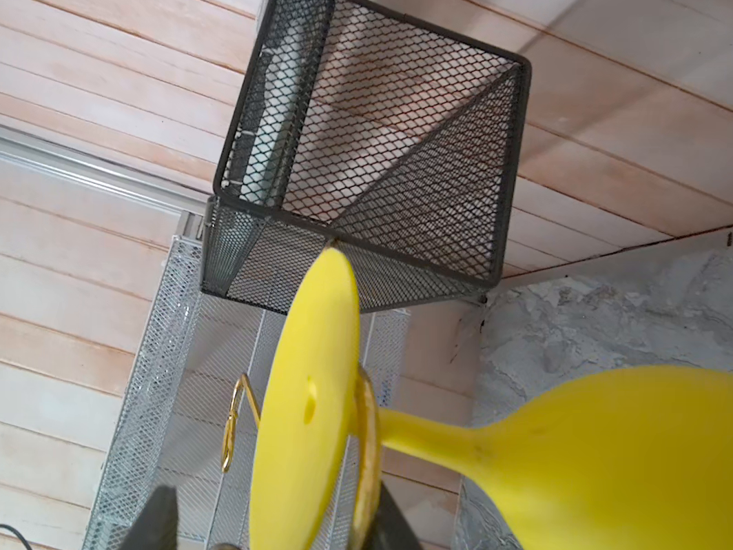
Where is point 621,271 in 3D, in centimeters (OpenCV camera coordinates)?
(23.1, -0.6, 50.6)

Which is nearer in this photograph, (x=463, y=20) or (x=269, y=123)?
(x=269, y=123)

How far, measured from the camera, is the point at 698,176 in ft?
1.280

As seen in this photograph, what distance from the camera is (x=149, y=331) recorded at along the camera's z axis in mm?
504

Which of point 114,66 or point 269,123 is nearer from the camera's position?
point 269,123

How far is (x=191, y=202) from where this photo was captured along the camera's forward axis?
59.8 centimetres

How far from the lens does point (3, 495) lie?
50.4 centimetres

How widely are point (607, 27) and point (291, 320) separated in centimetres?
24.0

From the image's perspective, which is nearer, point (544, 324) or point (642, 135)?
point (642, 135)

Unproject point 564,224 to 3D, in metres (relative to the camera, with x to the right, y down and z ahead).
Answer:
(0.180, -0.047, 0.496)

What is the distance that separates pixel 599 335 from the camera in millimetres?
513

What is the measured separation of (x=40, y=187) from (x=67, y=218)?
5.5 cm

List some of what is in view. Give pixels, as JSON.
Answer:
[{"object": "yellow foot disc", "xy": [304, 433]}]

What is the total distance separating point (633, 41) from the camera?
0.933 feet

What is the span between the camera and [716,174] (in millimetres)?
384

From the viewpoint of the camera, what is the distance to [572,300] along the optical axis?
557mm

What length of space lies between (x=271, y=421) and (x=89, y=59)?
392mm

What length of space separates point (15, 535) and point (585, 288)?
711 millimetres
